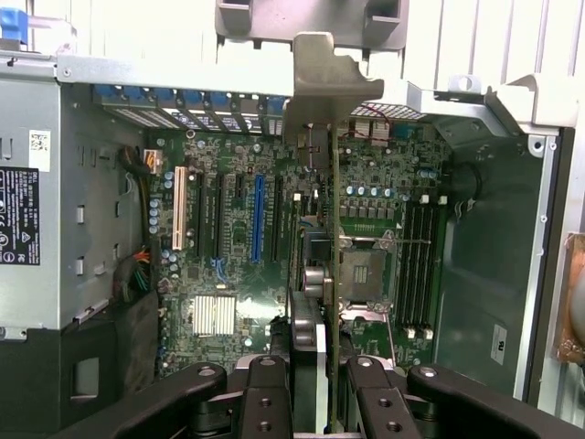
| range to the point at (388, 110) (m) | 0.295 |
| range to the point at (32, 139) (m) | 0.228 |
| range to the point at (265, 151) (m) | 0.381 |
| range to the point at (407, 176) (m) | 0.390 |
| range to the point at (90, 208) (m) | 0.274 |
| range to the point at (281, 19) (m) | 0.383 |
